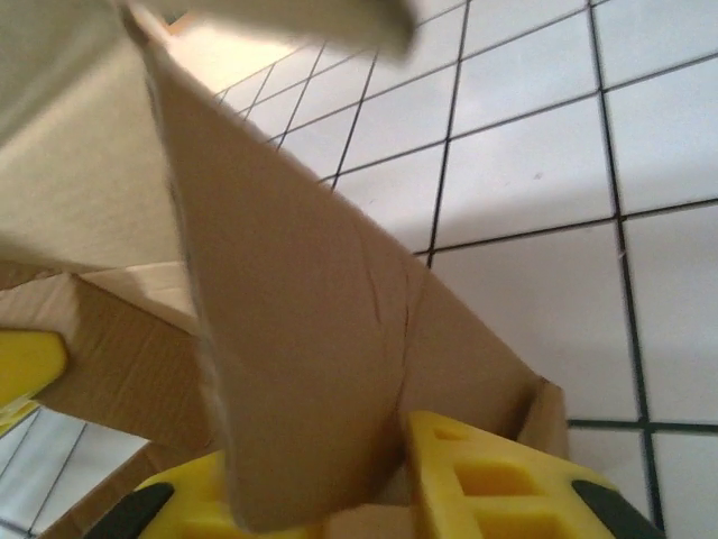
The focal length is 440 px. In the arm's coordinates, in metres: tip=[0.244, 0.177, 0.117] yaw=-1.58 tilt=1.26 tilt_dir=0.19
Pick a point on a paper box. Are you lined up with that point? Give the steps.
Paper box: at (292, 313)
Spot straight below the gripper: (528, 535)
Gap right in the image ≈ 0.015 m, ignoring height (the point only appears left of the landing spot because of the viewpoint)
Gap up in the image ≈ 0.000 m
Image right, in the arm's axes = (cos(yaw), sin(yaw)) = (cos(-1.58), sin(-1.58)) = (-0.009, -1.000)
Image up, in the arm's axes = (-sin(yaw), cos(yaw)) = (1.000, -0.009)
Move = gap right × image right + gap up × image up = 0.015 × (-0.009, -1.000) + 0.000 × (1.000, -0.009) = (0.000, -0.015) m
Target = tip + move = (0.244, 0.177) + (0.000, -0.015) = (0.244, 0.162) m
Distance to move = √(0.000² + (-0.015)²) = 0.015 m
Lined up (within 0.02 m)? 0.015 < 0.02, so yes
